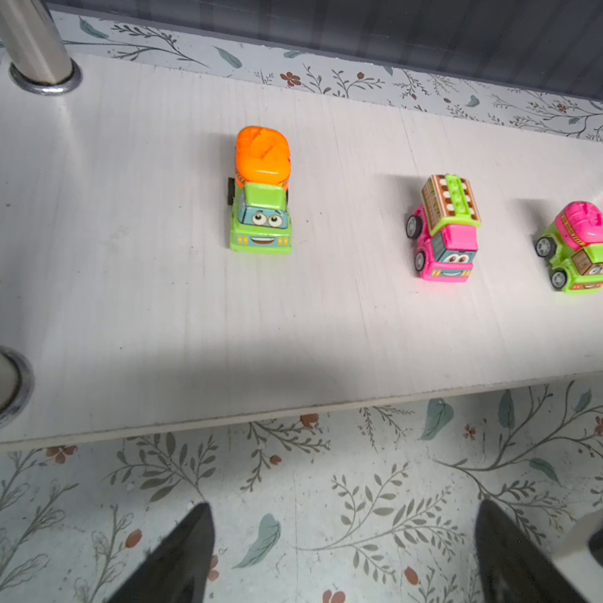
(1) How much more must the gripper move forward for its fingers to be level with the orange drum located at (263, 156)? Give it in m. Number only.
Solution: 0.114
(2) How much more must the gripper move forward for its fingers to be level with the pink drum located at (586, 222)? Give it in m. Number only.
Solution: 0.157
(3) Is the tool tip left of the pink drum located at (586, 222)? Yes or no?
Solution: Yes
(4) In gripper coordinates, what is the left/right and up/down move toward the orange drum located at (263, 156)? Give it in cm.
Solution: 3.5 to the left / 7.6 up
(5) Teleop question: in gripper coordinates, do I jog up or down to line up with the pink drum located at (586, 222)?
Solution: up
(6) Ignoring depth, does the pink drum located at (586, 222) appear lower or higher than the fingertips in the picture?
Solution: Higher
